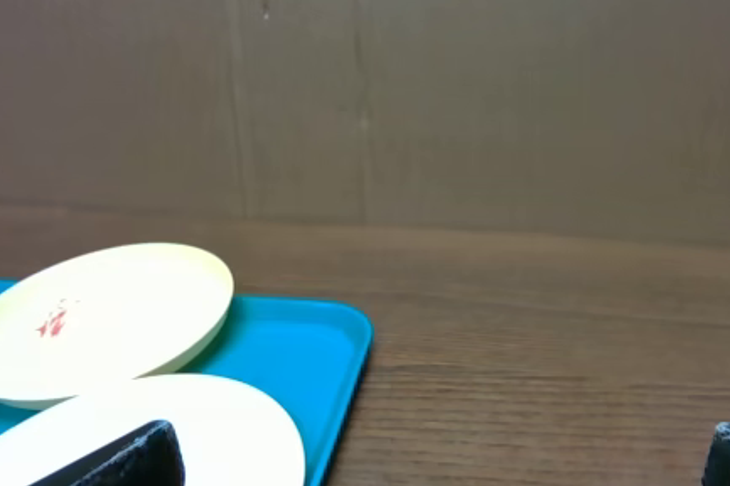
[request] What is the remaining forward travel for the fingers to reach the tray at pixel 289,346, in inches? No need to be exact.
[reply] 11 in in the pointing direction.
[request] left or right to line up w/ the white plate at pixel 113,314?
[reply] Left for the white plate at pixel 113,314.
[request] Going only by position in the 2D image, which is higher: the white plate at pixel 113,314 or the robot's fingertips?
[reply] The white plate at pixel 113,314 is higher in the 2D image.
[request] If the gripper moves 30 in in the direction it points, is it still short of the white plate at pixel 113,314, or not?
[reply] Nope
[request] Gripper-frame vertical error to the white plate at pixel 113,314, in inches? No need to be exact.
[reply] Go 6 in down.
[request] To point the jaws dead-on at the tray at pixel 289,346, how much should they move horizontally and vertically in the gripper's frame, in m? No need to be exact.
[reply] Shift 0.12 m left and 0.17 m down.
